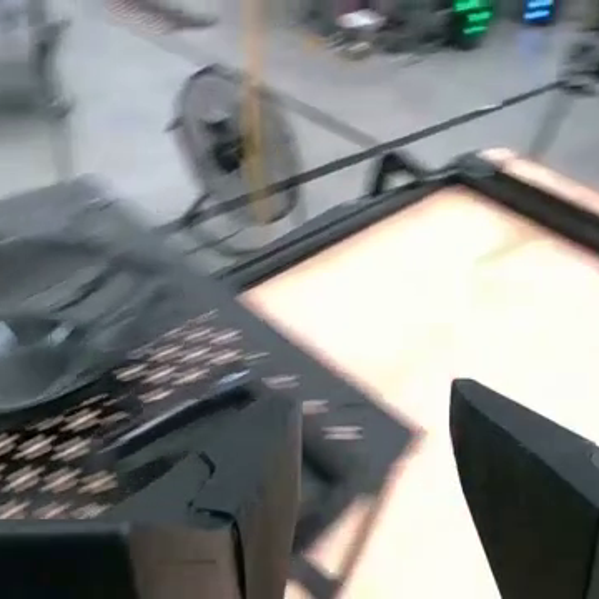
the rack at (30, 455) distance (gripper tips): 11.9 cm
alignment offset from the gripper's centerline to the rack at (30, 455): 10.1 cm to the left; 4.6 cm down
